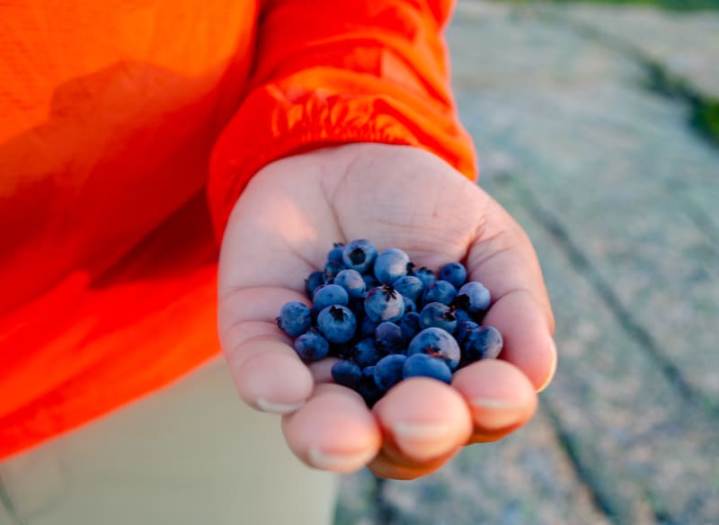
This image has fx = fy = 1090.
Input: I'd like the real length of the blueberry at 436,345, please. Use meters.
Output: 0.010
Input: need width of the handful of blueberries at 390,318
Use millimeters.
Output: 48
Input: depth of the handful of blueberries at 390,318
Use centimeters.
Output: 24.2
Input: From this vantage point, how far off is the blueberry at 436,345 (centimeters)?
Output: 22.5
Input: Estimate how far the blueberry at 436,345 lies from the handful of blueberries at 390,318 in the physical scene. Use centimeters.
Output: 2.0
